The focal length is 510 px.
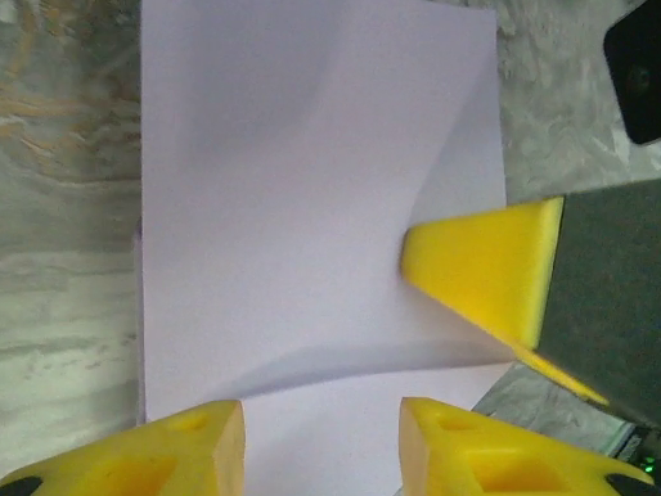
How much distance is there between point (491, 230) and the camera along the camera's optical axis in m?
0.122

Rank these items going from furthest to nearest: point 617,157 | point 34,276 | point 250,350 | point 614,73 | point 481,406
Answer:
point 617,157 → point 481,406 → point 614,73 → point 250,350 → point 34,276

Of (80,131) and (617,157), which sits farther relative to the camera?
(617,157)

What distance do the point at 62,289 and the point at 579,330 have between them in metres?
0.114

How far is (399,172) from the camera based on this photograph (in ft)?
0.518

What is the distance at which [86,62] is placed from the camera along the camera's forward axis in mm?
107

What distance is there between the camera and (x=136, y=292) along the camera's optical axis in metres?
0.120

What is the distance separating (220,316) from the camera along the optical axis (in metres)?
0.131

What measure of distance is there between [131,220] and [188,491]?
7.3 cm

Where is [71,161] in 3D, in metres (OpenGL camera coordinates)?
(-0.056, 0.019, -0.107)

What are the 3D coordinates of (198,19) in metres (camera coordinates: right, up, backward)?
(-0.032, 0.055, -0.119)

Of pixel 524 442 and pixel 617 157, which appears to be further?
pixel 617 157

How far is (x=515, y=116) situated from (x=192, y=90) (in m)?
0.162

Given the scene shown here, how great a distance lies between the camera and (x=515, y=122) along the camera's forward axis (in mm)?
230

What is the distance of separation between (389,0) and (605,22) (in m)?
0.192

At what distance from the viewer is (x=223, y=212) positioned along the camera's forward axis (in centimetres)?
12.7

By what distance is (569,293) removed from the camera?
0.113 meters

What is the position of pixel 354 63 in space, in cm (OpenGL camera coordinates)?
(0.7, 5.5, -15.0)

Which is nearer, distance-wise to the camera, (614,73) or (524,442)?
(524,442)

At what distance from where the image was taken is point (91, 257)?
112 mm

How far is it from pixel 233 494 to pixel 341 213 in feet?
0.267

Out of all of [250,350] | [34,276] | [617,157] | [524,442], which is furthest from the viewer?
[617,157]

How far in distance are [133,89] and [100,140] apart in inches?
0.57
